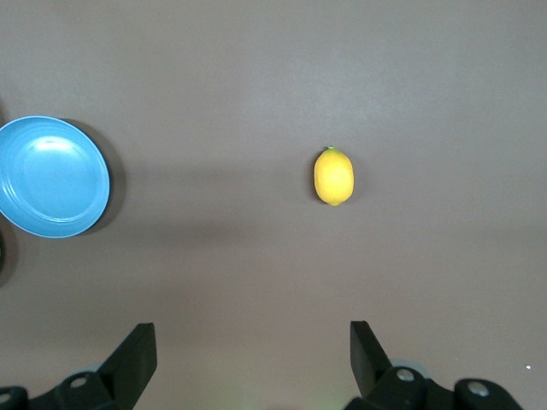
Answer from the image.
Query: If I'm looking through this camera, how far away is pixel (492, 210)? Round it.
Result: ~56cm
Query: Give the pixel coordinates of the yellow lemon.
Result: (334, 176)
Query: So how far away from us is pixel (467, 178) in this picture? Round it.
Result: ~55cm
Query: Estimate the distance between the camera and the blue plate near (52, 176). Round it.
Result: ~54cm
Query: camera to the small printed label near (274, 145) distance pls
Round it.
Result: no small printed label in view
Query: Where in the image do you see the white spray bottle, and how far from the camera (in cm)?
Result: white spray bottle not visible
